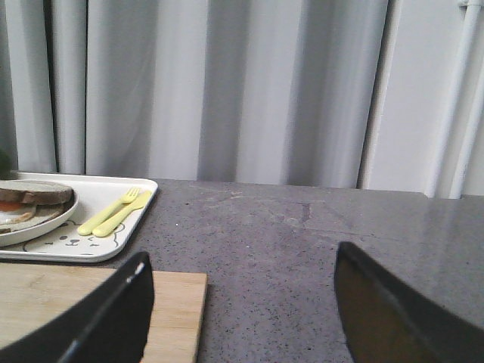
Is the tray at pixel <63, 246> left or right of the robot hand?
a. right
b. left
b
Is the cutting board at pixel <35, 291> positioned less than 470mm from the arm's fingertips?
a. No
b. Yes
b
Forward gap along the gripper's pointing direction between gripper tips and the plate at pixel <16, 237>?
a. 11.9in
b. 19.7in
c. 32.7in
a
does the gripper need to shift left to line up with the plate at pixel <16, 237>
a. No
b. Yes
b
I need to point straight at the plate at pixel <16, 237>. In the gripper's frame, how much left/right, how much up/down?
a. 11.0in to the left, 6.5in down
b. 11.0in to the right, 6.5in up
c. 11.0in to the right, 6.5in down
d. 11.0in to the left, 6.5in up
a
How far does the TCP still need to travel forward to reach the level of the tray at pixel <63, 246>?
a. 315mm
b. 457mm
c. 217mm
a
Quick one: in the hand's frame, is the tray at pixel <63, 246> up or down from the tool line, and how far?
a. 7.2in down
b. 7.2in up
a
